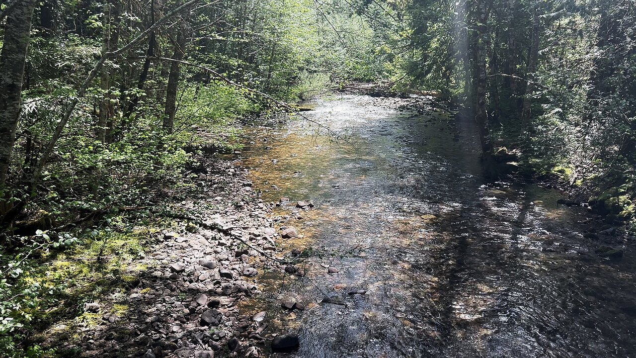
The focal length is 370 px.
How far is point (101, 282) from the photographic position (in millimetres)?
6215

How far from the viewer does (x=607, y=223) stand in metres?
10.2

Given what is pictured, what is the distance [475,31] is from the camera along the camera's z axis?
15.7 m

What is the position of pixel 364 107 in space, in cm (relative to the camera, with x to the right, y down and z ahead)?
(340, -517, 2698)

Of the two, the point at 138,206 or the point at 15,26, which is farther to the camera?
the point at 138,206

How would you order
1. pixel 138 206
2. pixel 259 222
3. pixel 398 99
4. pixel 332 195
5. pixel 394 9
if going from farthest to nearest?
pixel 398 99, pixel 394 9, pixel 332 195, pixel 259 222, pixel 138 206

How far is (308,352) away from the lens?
5.53 m

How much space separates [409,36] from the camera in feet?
68.5

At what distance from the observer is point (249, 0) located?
19.3 meters

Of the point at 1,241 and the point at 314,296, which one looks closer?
the point at 1,241

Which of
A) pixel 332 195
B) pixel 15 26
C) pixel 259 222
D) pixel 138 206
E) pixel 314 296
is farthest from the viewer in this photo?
pixel 332 195

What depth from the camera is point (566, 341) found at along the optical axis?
233 inches

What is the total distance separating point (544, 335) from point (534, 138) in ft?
31.9

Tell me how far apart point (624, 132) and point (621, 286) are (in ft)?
15.5

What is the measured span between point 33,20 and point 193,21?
495cm

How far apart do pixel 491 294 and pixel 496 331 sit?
1.10 m

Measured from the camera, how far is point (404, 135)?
64.5ft

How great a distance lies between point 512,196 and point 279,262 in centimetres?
851

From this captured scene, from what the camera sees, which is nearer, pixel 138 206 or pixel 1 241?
pixel 1 241

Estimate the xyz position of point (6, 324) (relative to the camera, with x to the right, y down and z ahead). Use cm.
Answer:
(-290, 136, 347)

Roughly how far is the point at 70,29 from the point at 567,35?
19.4 m

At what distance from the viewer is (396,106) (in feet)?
89.7

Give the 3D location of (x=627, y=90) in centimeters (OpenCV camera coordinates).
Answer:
(878, -251, 1056)
